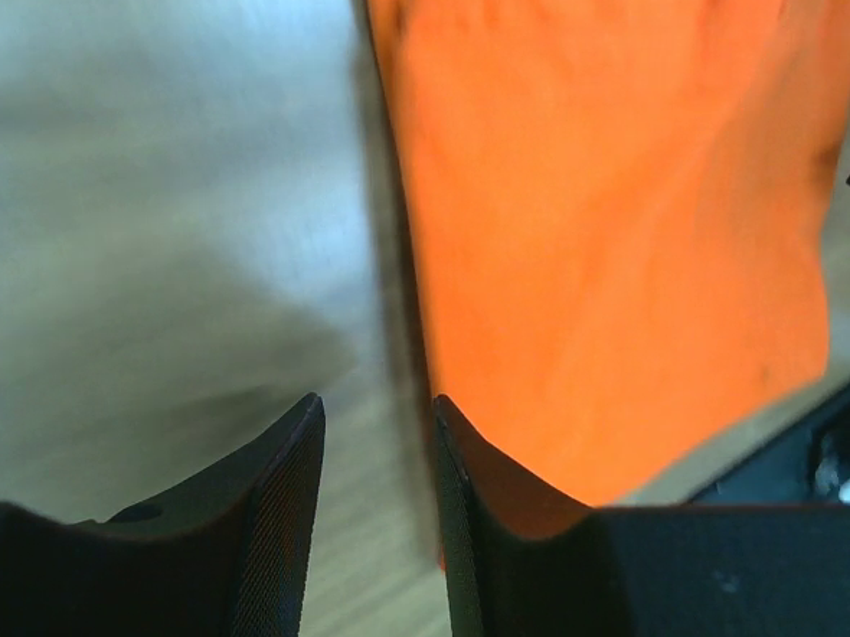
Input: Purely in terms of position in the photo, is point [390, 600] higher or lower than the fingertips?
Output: Point [390, 600] is lower in the photo.
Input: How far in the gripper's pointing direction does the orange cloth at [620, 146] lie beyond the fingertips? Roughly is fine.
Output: Roughly 8 centimeters ahead of the tips.
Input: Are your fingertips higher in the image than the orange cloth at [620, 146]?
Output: No.
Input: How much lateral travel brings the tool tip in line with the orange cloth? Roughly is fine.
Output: 8 centimeters to the right, approximately.
